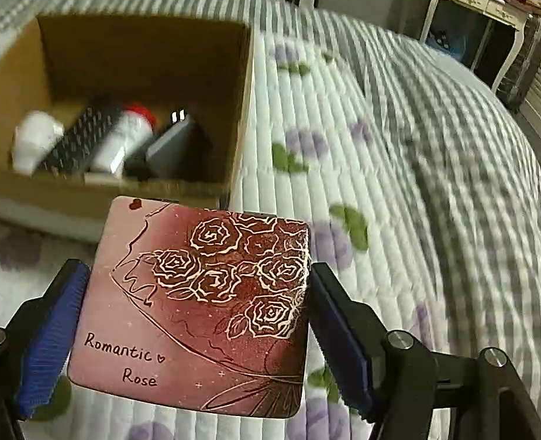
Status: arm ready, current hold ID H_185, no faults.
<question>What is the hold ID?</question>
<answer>H_185</answer>
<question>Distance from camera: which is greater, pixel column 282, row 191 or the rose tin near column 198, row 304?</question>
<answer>pixel column 282, row 191</answer>
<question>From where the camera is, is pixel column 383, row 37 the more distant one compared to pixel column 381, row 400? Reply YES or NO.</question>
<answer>YES</answer>
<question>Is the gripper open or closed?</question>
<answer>The gripper is open, with its fingers spread around the reddish pink item.</answer>
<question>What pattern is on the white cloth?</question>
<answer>Purple flowers and green leaves</answer>
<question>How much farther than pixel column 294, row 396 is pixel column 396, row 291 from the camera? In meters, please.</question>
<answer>0.175 m</answer>
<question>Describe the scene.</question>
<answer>A gripper is at a reddish pink, square item decorated with line-drawn roses, above a white quilted cloth with a purple and green floral print. Behind it is an open brown box holding several white and black items, one with a red top. Grey and white striped fabric lies around the cloth.</answer>
